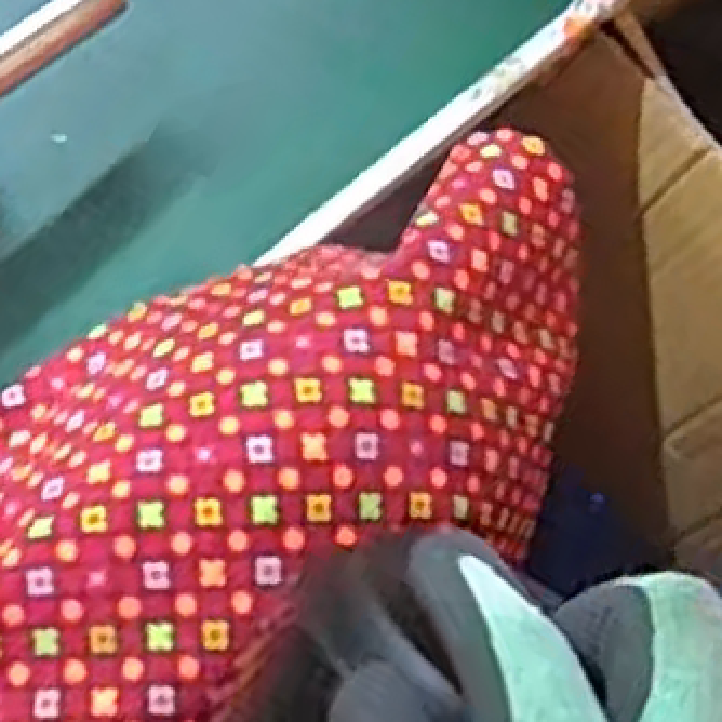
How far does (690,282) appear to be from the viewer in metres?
0.60

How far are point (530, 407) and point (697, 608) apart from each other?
0.17 metres

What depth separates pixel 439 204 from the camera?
1.461 feet

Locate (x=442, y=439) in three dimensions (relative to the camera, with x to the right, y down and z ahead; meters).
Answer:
(0.024, 0.023, 0.409)

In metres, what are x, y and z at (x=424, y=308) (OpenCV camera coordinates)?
(0.019, -0.016, 0.418)

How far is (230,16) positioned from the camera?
1.744 feet

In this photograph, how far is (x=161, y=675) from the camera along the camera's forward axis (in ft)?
1.25

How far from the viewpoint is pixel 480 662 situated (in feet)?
0.92

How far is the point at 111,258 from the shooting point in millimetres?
518

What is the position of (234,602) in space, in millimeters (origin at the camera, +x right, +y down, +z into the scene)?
(-34, 65, 383)

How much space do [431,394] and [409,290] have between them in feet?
0.11

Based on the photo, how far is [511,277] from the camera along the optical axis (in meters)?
0.45

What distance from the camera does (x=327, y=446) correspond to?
392 mm

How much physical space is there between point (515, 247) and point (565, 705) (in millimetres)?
210

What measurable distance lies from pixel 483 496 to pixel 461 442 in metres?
0.02

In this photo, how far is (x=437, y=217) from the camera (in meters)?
0.44
